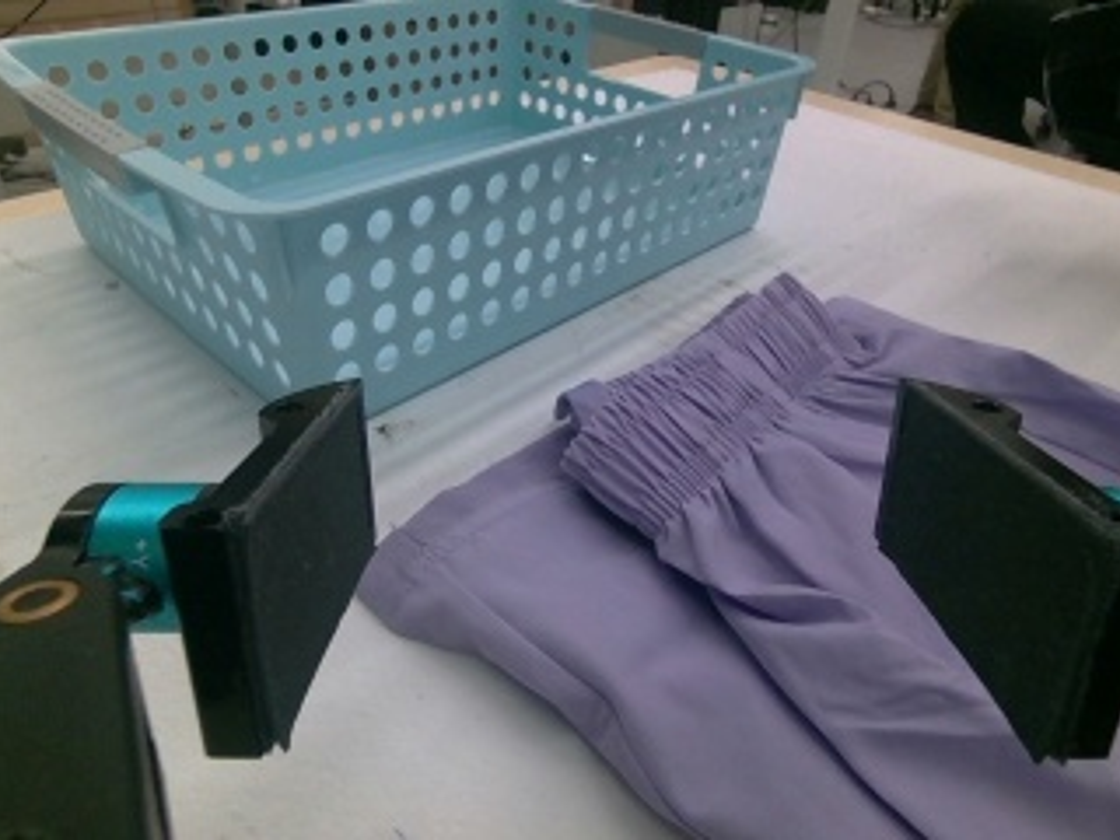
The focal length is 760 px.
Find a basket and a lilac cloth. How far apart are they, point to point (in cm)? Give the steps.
Basket: at (453, 218), depth ≈ 23.5 cm
Lilac cloth: at (803, 726), depth ≈ 15.9 cm
Difference across the image ≈ 15.2 cm
Depth difference = 23.5 - 15.9 = 7.6 cm
Total distance = sqrt(difference across the image^2 + depth difference^2) = sqrt(15.2^2 + 7.6^2) = 17.0 cm
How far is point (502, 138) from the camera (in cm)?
47.7
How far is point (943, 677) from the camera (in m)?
0.153
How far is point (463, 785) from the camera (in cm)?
16.3
